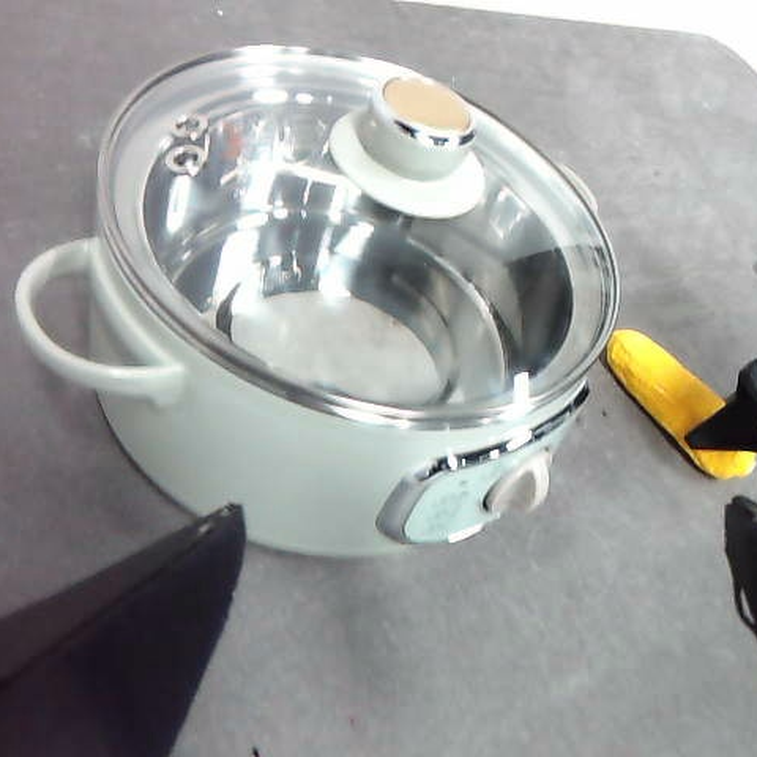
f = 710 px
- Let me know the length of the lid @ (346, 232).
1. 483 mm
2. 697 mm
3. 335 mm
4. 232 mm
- 4. 232 mm
